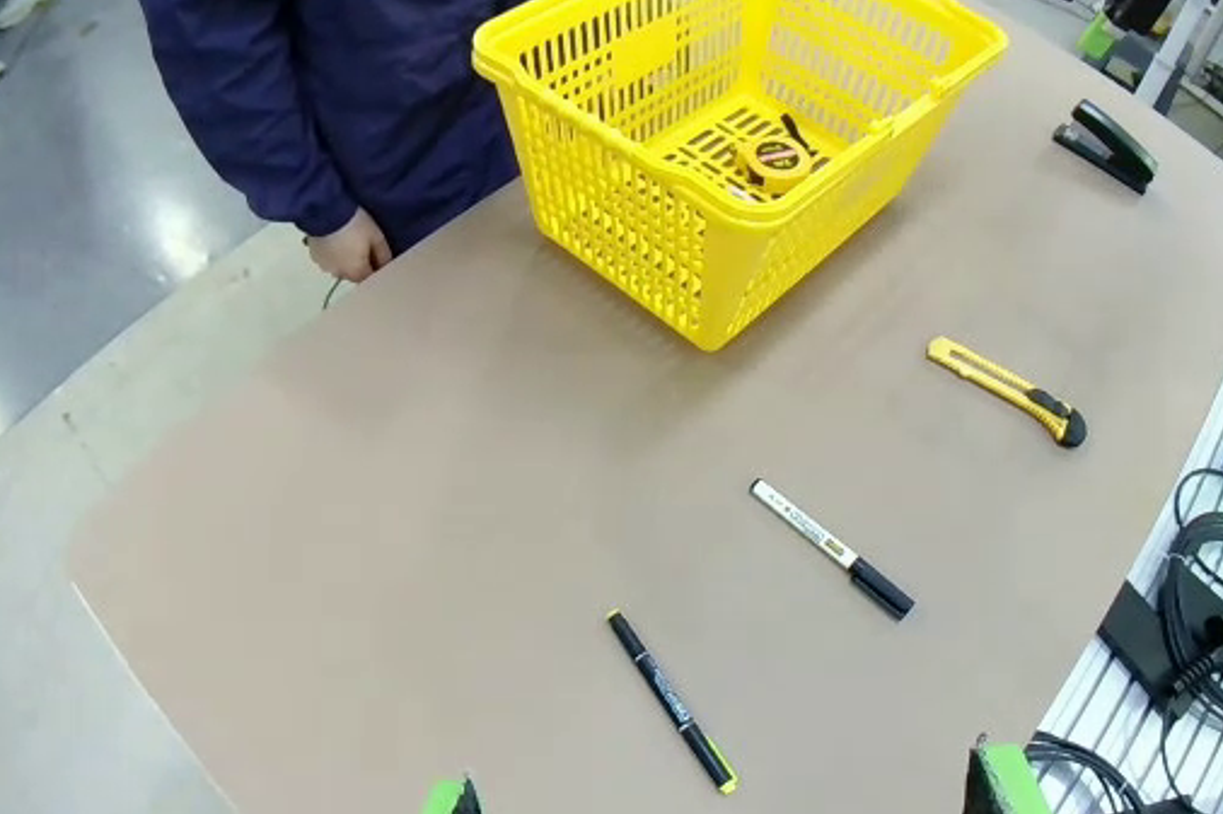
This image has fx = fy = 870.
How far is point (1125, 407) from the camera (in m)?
0.68
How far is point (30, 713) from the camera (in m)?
1.27
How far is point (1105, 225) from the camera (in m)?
0.78
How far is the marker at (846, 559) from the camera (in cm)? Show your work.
True size ~ 13.7 cm
Endpoints: (755, 480), (907, 612)
Apparent size = sqrt((907 - 755)**2 + (612 - 480)**2) = 201 px
Distance = focal length * true size / apparent size = 870 * 13.7 / 201 = 59.3 cm
